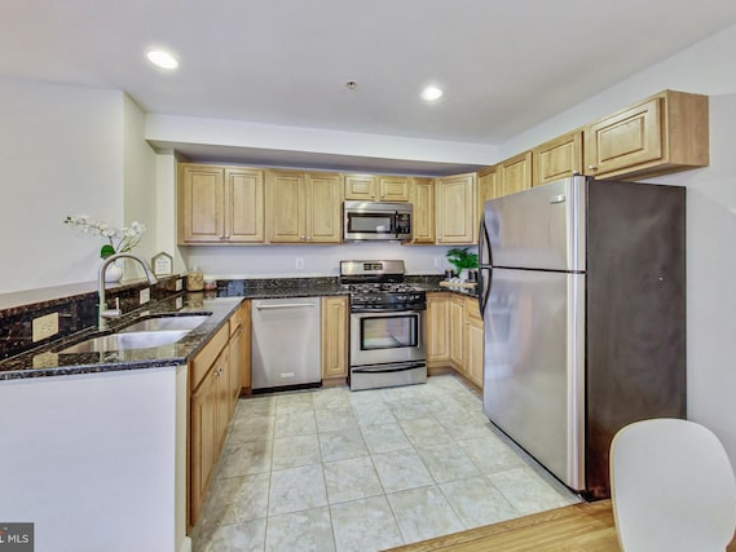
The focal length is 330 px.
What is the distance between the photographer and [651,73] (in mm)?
2199

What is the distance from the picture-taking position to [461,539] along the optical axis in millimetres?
1527

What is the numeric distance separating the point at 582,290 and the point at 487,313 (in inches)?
31.8

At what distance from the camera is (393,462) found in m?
2.08

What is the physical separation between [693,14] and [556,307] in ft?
5.32

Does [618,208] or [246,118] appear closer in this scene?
[618,208]

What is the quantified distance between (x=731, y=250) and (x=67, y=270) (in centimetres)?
418

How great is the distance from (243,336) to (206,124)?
1905mm

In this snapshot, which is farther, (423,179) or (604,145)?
(423,179)

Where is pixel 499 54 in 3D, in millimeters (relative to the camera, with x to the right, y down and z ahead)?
(798, -1345, 2024)

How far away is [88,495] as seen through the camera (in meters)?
1.16

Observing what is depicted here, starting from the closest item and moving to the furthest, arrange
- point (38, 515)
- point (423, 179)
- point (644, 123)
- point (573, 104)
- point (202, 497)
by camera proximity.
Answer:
point (38, 515) → point (202, 497) → point (644, 123) → point (573, 104) → point (423, 179)

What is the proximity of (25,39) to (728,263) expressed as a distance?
4.08m

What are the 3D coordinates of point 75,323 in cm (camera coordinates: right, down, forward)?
(-144, 23, 157)

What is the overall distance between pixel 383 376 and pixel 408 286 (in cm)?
105

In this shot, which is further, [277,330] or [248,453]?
[277,330]

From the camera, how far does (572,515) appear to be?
1.69 m

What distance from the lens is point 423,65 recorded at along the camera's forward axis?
6.97 feet

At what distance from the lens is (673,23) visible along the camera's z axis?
70.3 inches

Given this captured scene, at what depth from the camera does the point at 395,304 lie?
324cm

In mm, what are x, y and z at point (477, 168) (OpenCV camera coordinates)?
(1263, -1242, 3840)

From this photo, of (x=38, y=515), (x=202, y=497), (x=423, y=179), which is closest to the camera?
(x=38, y=515)

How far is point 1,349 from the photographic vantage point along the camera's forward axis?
1181 mm
